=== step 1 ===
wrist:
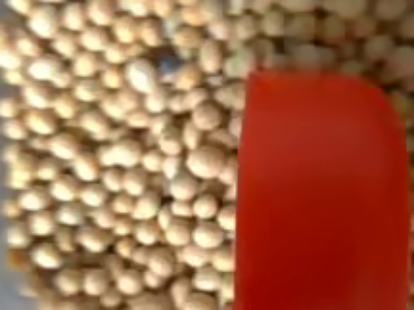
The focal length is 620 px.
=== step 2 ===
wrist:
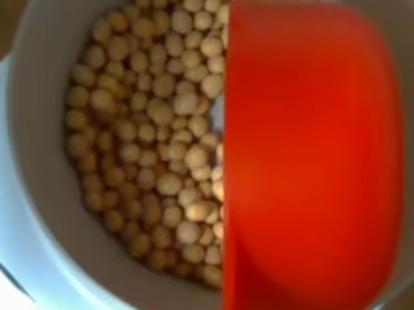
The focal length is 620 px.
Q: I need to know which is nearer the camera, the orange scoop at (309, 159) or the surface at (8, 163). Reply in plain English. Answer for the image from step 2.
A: Looks like the orange scoop at (309, 159).
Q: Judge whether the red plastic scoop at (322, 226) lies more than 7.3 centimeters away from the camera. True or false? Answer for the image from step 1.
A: true
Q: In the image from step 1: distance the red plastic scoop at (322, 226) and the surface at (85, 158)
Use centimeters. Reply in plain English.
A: 6.5 centimeters or so.
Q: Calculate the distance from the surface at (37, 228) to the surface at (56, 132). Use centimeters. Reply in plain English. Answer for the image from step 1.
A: Estimated: 2.3 centimeters.
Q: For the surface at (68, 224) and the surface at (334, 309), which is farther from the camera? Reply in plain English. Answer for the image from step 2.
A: The surface at (68, 224), it's more distant.
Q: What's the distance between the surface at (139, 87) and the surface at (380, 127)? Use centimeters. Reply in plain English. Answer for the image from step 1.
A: I get 5.7 centimeters.
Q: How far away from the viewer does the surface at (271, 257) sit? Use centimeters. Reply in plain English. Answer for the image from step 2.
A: It's roughly 9.6 centimeters from the lens.
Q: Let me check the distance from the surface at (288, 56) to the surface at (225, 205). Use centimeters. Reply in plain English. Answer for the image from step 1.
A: 3.7 centimeters
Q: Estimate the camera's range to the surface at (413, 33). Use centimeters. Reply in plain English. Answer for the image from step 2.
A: The surface at (413, 33) sits about 17.4 centimeters away.
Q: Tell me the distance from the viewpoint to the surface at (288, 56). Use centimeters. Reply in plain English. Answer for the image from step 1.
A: 14.0 centimeters, roughly.
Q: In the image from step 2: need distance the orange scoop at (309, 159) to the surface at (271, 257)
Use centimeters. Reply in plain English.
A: Roughly 1.6 centimeters in a straight line.
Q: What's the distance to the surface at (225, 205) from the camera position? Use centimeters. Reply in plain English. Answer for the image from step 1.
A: Somewhere near 14.5 centimeters.
